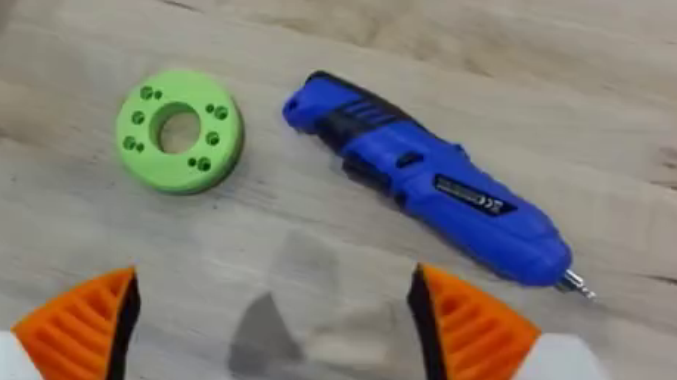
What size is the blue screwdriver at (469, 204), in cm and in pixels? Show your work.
Real size ≈ 23.2 cm
Edges: (301, 86), (591, 291)
Apparent size = √((591 - 301)² + (291 - 86)²) = 355 px
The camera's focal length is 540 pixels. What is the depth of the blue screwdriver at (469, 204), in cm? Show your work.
Distance from the camera = focal length · real size / apparent size = 540 · 23.2 / 355 = 35.3 cm
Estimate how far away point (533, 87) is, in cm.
37.0
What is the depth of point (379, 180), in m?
0.347
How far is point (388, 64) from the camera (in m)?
0.385
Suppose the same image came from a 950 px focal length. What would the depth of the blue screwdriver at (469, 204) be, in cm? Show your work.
Distance from the camera = focal length · real size / apparent size = 950 · 23.2 / 355 = 62.1 cm
